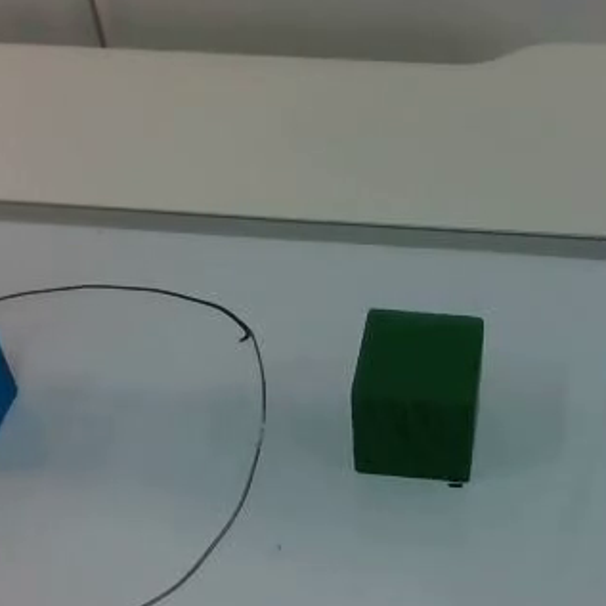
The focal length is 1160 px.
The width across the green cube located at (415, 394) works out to 2.0in.
